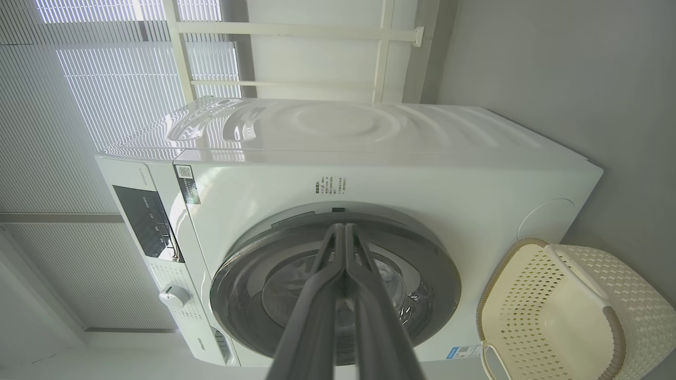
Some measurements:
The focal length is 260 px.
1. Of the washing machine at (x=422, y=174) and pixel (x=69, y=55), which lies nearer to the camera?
Looks like the washing machine at (x=422, y=174).
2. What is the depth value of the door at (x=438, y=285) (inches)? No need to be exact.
Estimated at 19 inches.
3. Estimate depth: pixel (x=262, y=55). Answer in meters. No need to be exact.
Close to 1.15 meters.
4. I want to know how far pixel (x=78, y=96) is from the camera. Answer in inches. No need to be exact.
Its depth is about 49 inches.
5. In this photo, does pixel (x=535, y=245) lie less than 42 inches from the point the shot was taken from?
yes
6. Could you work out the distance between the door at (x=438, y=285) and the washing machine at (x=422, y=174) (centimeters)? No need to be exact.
Estimated: 22 centimeters.
